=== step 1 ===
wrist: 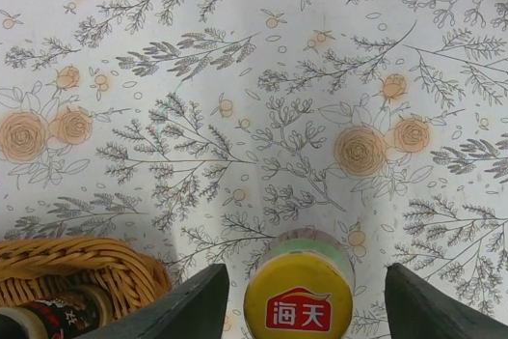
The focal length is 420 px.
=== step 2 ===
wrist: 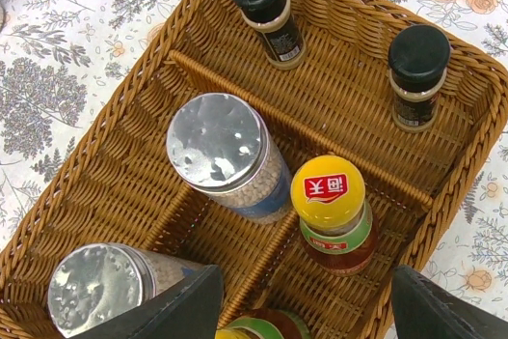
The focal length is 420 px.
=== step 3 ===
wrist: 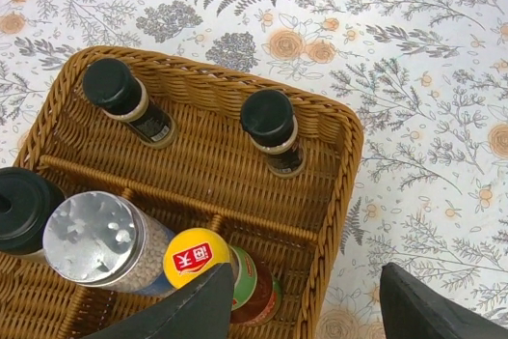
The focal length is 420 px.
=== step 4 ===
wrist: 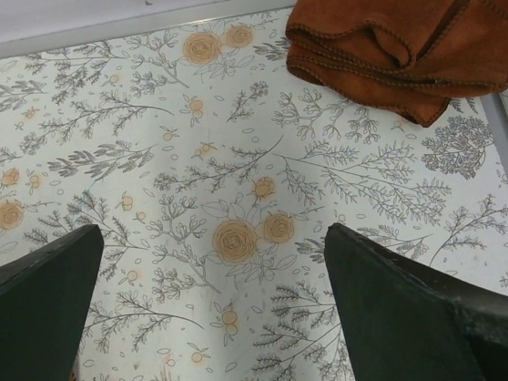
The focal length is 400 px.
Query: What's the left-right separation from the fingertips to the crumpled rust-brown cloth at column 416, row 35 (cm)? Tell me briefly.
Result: Should be 17.4 centimetres to the right.
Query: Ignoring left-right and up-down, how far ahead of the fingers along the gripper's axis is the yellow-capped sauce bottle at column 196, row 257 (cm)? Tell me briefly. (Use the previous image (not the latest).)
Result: 3.5 centimetres from the fingertips.
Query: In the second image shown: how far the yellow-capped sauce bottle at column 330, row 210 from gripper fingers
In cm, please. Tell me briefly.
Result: 4.1 centimetres away.
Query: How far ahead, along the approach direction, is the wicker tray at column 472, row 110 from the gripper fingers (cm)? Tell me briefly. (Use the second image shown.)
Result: It's 22.9 centimetres.
